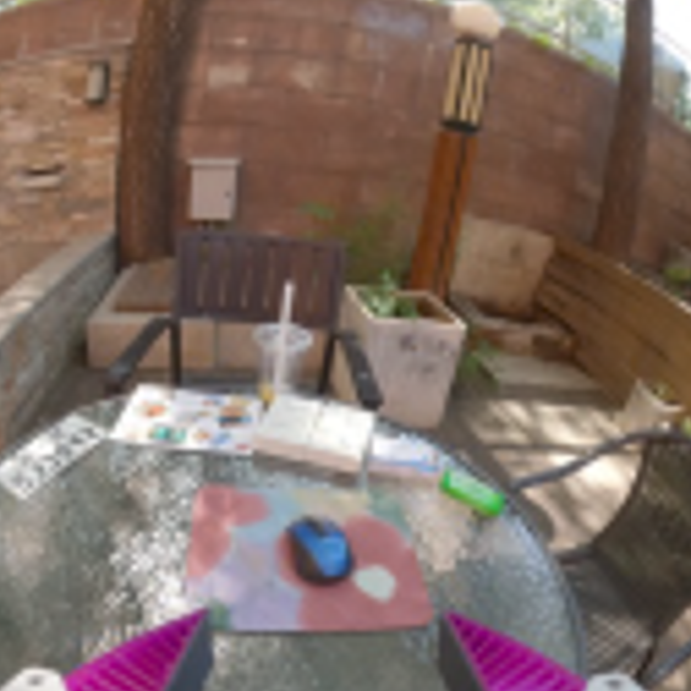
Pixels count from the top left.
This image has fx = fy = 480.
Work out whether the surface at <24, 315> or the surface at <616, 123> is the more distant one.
the surface at <616, 123>

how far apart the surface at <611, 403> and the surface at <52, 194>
4.03 m

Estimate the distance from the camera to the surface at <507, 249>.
3.60 m

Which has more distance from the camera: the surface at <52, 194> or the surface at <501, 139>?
the surface at <501, 139>

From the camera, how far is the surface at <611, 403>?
2.86 m

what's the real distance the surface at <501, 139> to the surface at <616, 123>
0.97 m

